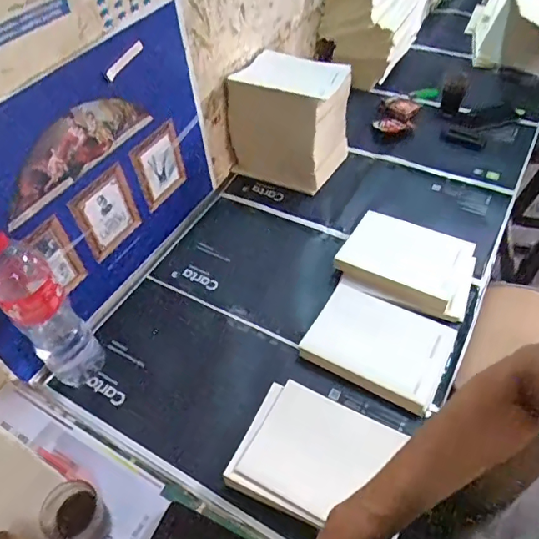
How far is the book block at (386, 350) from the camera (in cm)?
82.2
